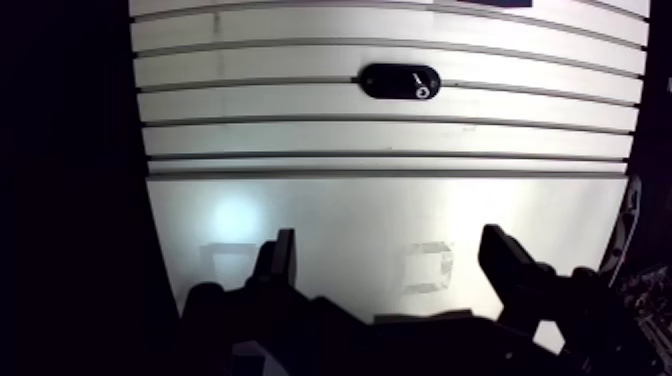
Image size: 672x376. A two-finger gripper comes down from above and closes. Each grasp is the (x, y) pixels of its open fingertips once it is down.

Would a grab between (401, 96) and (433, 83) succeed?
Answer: Yes

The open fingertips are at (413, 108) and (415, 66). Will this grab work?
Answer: Yes

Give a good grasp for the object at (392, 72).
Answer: [[412, 111], [414, 62]]

